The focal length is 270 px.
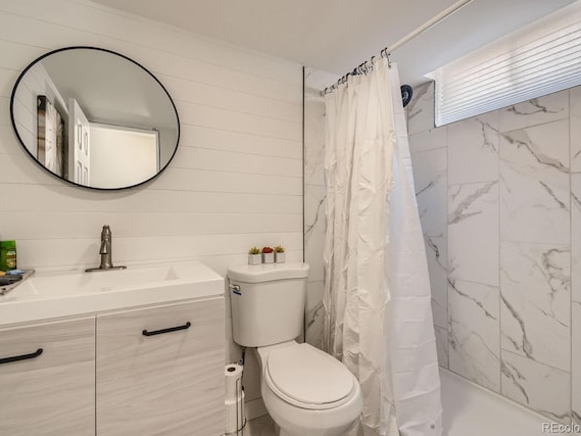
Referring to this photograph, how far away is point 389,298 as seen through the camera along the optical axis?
4.52 ft

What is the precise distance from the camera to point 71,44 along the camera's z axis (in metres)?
1.29

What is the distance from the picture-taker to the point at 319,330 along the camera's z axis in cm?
199

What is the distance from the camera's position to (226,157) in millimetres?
1674

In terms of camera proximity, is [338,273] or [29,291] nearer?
[29,291]

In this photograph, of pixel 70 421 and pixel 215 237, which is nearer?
pixel 70 421

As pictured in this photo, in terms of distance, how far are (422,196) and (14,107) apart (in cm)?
258

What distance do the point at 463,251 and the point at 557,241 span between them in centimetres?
51

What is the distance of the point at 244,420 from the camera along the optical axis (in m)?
1.40

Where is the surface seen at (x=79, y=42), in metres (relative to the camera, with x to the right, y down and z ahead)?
(-1.05, -0.87, 1.31)

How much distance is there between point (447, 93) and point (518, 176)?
0.83 m

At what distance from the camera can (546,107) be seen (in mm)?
1613

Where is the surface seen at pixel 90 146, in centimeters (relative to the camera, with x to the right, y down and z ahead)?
(-101, -36, 133)

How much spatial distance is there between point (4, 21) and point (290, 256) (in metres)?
1.87

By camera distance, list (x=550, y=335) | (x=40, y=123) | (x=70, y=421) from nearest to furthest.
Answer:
(x=70, y=421)
(x=40, y=123)
(x=550, y=335)

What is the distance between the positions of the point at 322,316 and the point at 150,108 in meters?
1.74

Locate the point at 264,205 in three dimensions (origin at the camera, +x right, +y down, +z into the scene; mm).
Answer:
(-174, -82, 1812)

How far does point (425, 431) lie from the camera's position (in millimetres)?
1428

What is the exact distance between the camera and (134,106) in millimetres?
1421

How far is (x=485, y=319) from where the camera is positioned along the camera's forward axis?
6.16 ft

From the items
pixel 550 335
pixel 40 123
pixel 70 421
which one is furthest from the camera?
pixel 550 335

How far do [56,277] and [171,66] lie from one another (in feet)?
4.05

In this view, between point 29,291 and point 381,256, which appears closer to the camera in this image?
point 29,291
